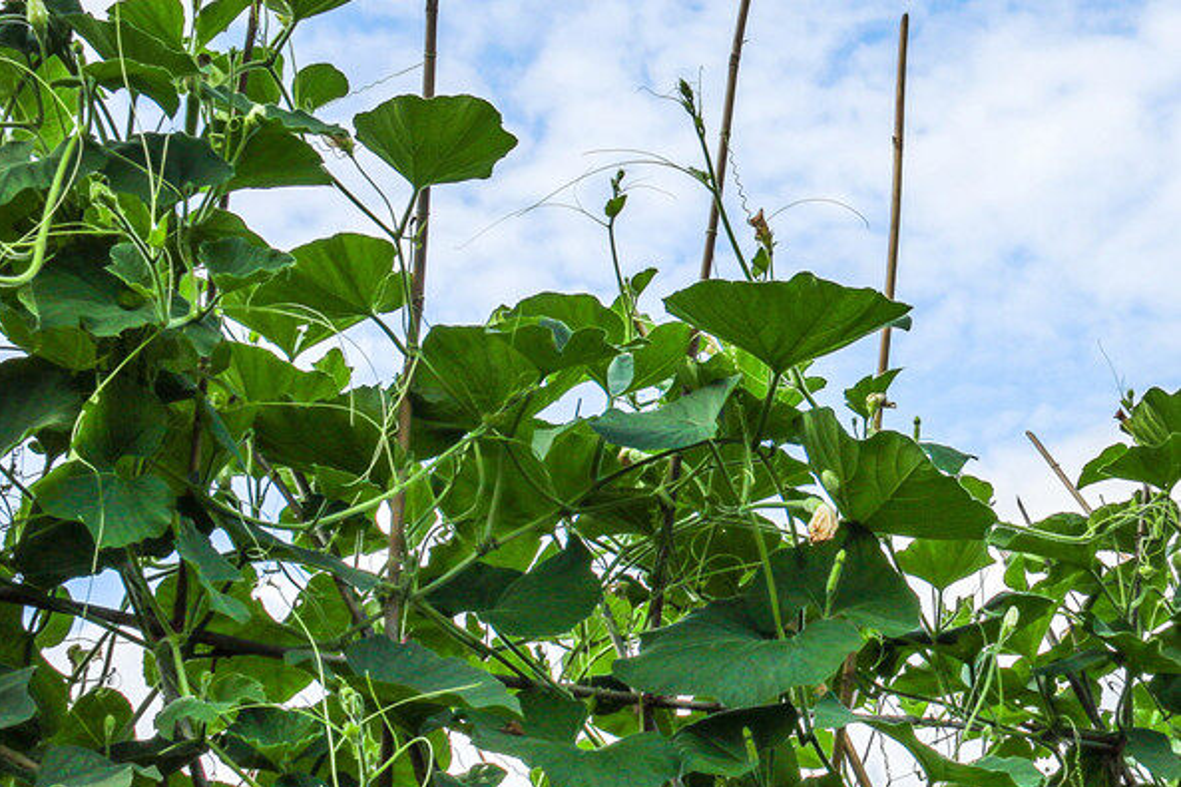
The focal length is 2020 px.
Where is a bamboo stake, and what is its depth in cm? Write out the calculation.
Location: (893, 198)
Edges: (877, 429), (905, 14)
Apparent size = √((905 − 877)² + (429 − 14)²) = 416 px
Real size ≈ 49.7 cm
Distance = focal length × real size ÷ apparent size = 2020 × 49.7 ÷ 416 = 241.3 cm
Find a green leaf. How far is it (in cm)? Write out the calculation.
Location: (735, 656)
Edges: (614, 664), (861, 646)
Apparent size = √((861 − 614)² + (664 − 646)²) = 248 px
Real size ≈ 22.6 cm
Distance = focal length × real size ÷ apparent size = 2020 × 22.6 ÷ 248 = 184.1 cm
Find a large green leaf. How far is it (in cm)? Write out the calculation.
Location: (785, 315)
Edges: (668, 309), (903, 317)
Apparent size = √((903 − 668)² + (317 − 309)²) = 235 px
Real size ≈ 21.6 cm
Distance = focal length × real size ÷ apparent size = 2020 × 21.6 ÷ 235 = 185.7 cm
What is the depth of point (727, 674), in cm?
183.0
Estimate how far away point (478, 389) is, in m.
1.929
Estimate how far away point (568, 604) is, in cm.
195.1
